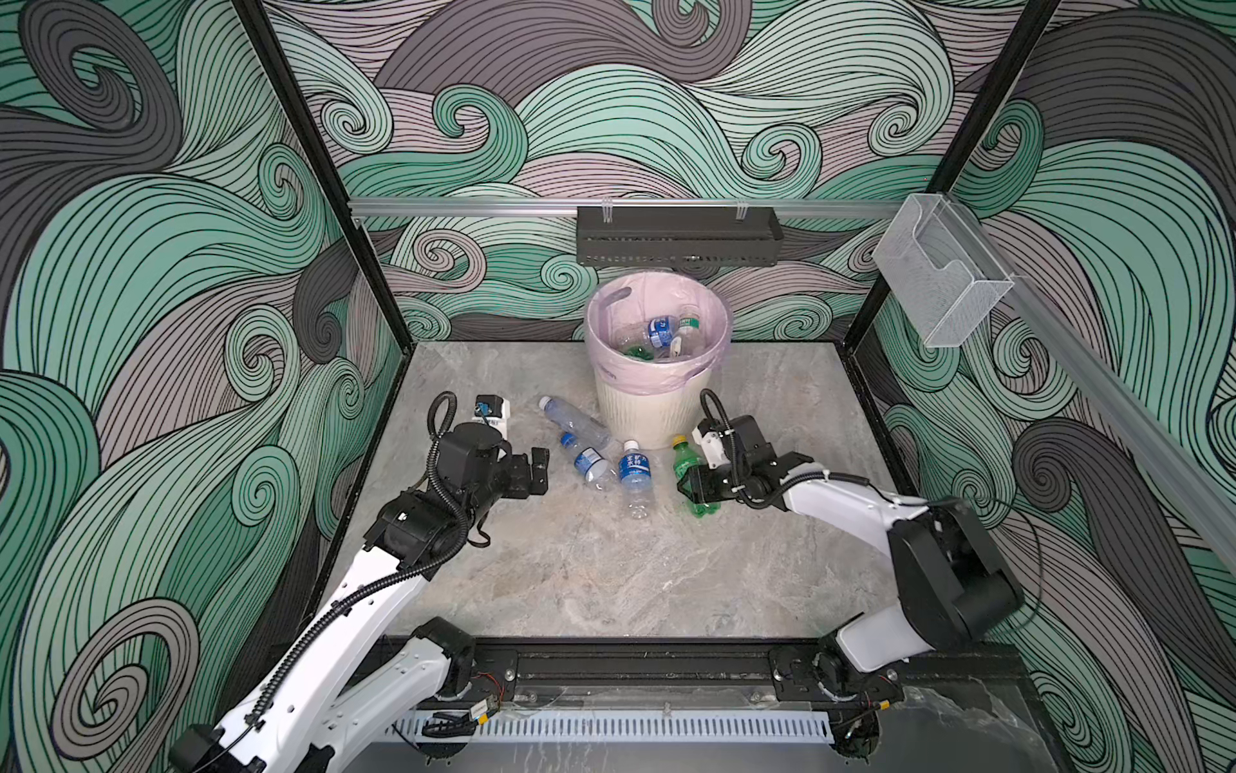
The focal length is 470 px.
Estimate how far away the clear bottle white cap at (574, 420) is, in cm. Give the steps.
Endpoints: (537, 402), (611, 439)
Real size ~ 19.2 cm
Apparent size = sqrt((611 - 537)**2 + (439 - 402)**2) = 83 px
Distance = focal length * real size / apparent size = 470 * 19.2 / 83 = 108.7 cm
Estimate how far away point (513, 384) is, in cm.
114.8
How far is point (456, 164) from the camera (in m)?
0.93
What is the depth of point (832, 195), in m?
0.96
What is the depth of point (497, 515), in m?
0.93
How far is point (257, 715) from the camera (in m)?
0.39
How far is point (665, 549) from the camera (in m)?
0.89
